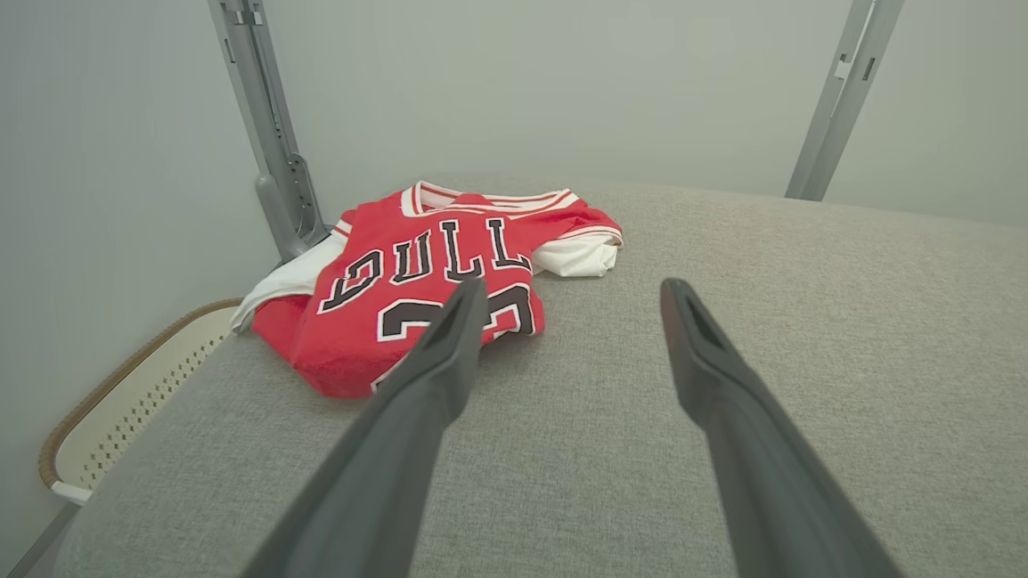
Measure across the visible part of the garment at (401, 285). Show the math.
True span ≈ 27.5 cm
Endpoints: (262, 337), (602, 211)
Span in the image = √((602 − 262)² + (337 − 211)²) = 363 px
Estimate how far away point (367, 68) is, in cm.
77.1
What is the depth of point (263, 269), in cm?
77.0
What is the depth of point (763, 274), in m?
0.36
